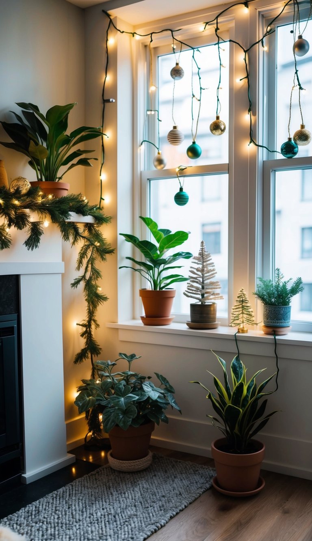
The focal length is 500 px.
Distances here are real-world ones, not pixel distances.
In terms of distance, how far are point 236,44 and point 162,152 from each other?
782 millimetres

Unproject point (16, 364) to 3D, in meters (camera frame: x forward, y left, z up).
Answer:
(2.47, 0.70, -0.47)

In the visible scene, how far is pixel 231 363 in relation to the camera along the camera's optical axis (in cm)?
254

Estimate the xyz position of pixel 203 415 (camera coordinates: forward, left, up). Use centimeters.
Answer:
(284, -27, -83)

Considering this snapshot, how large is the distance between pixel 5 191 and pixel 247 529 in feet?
5.99

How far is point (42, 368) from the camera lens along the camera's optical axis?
2.63 meters

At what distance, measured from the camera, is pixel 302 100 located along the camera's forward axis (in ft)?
8.92

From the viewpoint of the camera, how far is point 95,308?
305cm

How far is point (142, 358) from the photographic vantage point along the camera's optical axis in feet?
10.1

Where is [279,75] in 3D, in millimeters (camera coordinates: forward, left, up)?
(2805, -697, 1105)

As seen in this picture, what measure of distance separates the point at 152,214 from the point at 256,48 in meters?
1.18

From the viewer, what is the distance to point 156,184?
327cm

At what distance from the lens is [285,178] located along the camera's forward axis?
2.78 m

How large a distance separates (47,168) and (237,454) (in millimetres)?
1740

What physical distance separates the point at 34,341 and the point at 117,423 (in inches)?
23.7

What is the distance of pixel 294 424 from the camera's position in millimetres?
2547

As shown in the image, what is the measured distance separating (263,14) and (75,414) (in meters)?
2.59

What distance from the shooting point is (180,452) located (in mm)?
2896

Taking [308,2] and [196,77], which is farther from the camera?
[196,77]
